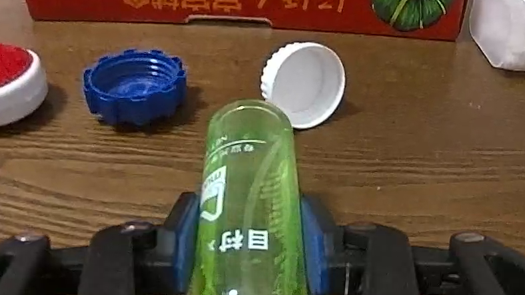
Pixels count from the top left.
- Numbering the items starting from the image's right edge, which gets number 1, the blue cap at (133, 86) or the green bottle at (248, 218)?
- The green bottle
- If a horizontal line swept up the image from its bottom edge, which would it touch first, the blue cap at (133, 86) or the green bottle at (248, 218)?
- The green bottle
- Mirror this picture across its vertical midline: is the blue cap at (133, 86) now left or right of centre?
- Right
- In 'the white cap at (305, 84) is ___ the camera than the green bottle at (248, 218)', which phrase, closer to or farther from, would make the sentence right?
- Farther from
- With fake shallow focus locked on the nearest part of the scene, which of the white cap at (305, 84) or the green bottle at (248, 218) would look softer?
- The white cap
